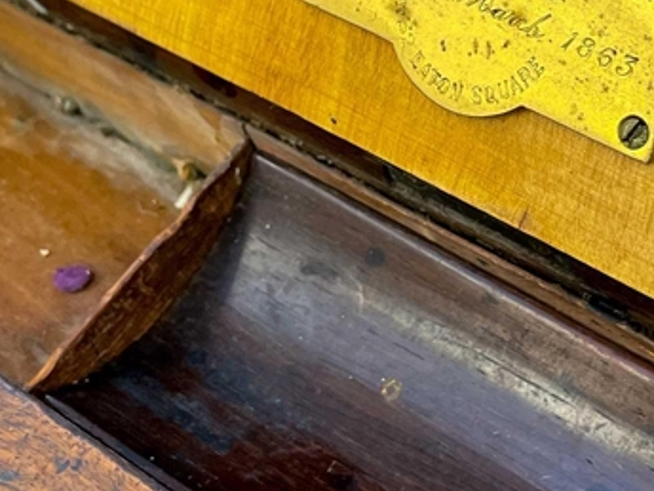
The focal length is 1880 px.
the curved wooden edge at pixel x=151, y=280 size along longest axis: 1.7 inches.
